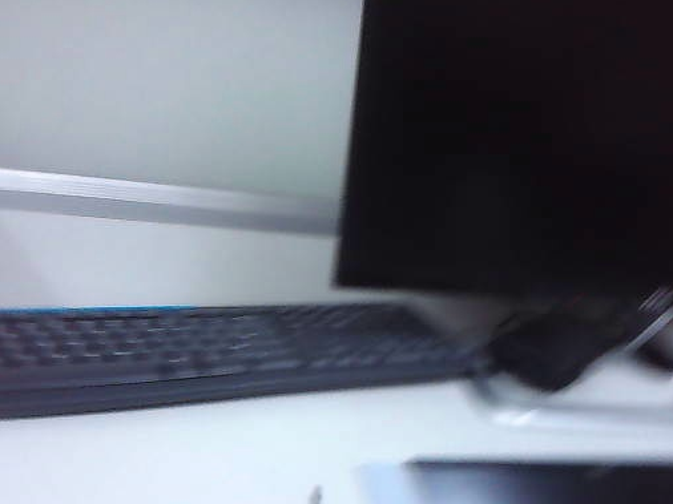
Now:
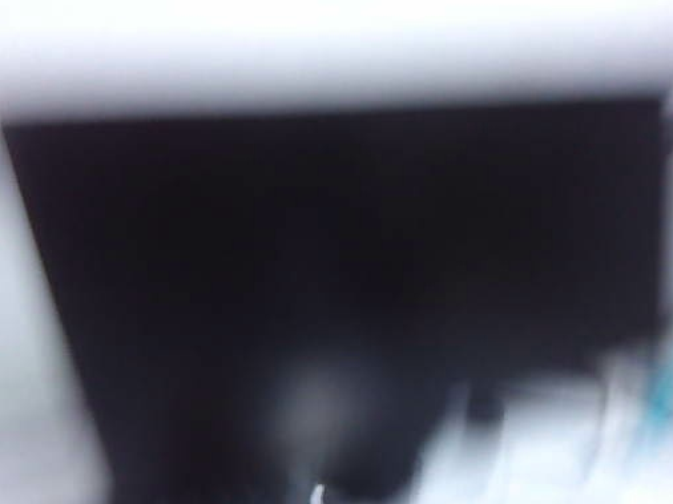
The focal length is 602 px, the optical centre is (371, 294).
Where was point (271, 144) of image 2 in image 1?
out of view
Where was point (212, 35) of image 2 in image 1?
out of view
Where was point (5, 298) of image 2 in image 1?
[279, 84]
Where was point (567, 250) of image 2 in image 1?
out of view
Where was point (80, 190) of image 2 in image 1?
out of view
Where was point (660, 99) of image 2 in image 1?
out of view
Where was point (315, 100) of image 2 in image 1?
out of view
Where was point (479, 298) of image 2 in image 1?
out of view
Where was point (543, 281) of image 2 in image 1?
out of view
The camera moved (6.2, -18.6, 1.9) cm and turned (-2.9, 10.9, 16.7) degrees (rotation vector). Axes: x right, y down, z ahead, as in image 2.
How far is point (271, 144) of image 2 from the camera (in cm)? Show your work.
Same point in image 1: out of view, so can't triangulate
Estimated depth ≈ 37.6 cm
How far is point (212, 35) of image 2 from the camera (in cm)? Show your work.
Same point in image 1: out of view, so can't triangulate
Estimated depth ≈ 52.9 cm
